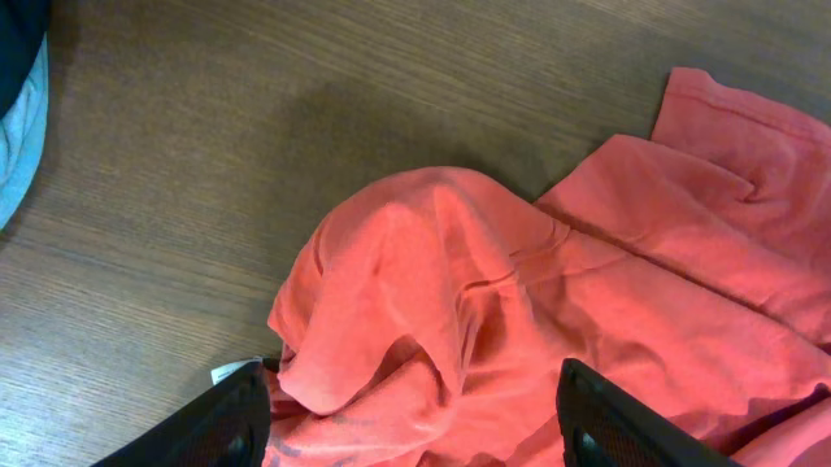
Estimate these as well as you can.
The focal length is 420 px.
The axial distance from the jaws to the black garment at (x=21, y=23) is 19.0 cm.
To bring the tool in line with the black garment at (x=21, y=23), nudge it left.
To point straight at the black garment at (x=21, y=23), the robot's hand shifts in its camera picture up.
